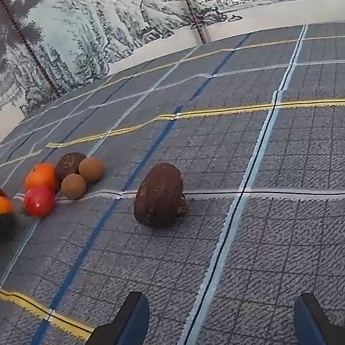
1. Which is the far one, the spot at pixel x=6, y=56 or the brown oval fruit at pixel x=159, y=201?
The spot at pixel x=6, y=56.
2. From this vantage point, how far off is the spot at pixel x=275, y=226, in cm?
15.2 cm.
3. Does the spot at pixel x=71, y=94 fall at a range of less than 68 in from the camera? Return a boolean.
True
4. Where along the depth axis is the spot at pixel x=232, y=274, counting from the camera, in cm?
14.1 cm.
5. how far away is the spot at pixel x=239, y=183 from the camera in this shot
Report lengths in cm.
19.2 cm.
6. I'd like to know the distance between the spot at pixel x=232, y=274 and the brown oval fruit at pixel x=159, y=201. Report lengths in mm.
61 mm.
